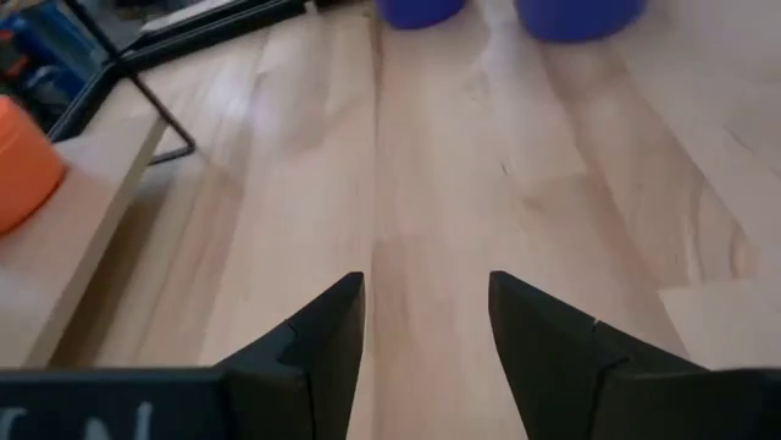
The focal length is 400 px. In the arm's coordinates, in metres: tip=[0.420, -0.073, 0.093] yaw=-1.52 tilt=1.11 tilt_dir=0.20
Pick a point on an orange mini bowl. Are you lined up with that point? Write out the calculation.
Orange mini bowl: pixel (31, 164)
Where the gripper would land, going straight down: (478, 406)
Gap right in the image ≈ -0.315 m
Gap up in the image ≈ 0.182 m
Image right, in the arm's axes = (cos(yaw), sin(yaw)) = (cos(-1.52), sin(-1.52)) = (0.051, -0.999)
Image up, in the arm's axes = (-sin(yaw), cos(yaw)) = (0.999, 0.051)
Move = gap right × image right + gap up × image up = -0.315 × (0.051, -0.999) + 0.182 × (0.999, 0.051) = (0.166, 0.324) m
New position = tip + move = (0.420, -0.073) + (0.166, 0.324) = (0.586, 0.251) m
Distance to move = √(0.166² + 0.324²) = 0.364 m
Lined up (within 0.02 m)? 0.364 ≥ 0.02, so no
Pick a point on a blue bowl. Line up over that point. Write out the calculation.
Blue bowl: pixel (559, 20)
Where the gripper would land, going straight down: (478, 406)
Gap right in the image ≈ 0.103 m
Gap up in the image ≈ 0.252 m
Image right, in the arm's axes = (cos(yaw), sin(yaw)) = (cos(-1.52), sin(-1.52)) = (0.051, -0.999)
Image up, in the arm's axes = (-sin(yaw), cos(yaw)) = (0.999, 0.051)
Move = gap right × image right + gap up × image up = 0.103 × (0.051, -0.999) + 0.252 × (0.999, 0.051) = (0.257, -0.090) m
New position = tip + move = (0.420, -0.073) + (0.257, -0.090) = (0.677, -0.163) m
Distance to move = √(0.257² + (-0.090)²) = 0.272 m
Lined up to begin with (within 0.02 m)? 0.272 ≥ 0.02, so no
